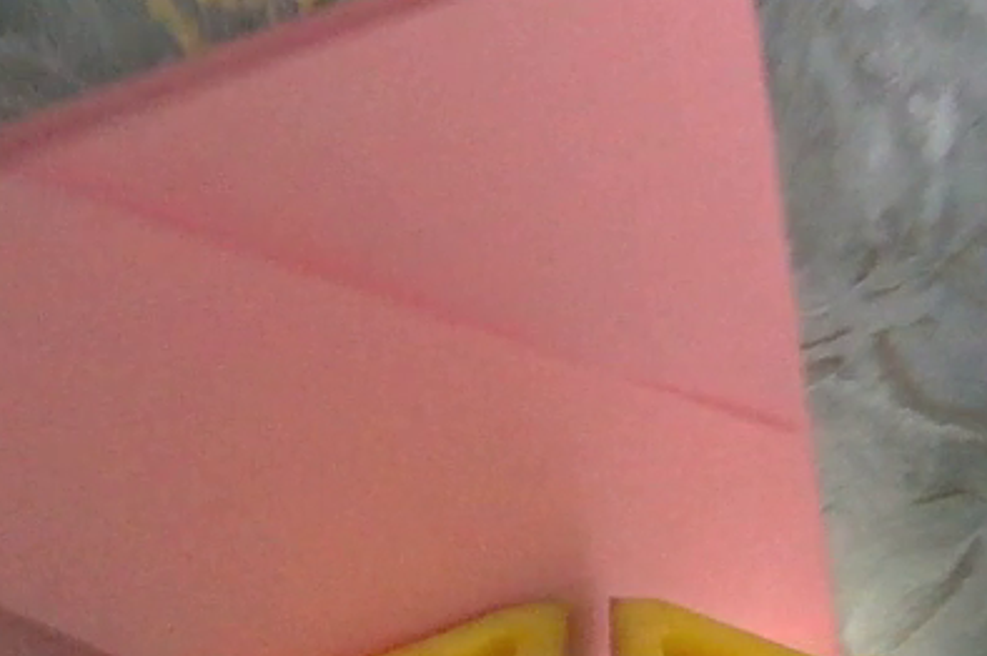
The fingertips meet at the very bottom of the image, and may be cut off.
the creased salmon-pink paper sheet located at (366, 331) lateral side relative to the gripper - left
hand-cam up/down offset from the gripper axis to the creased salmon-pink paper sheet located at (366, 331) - 3.6 centimetres up
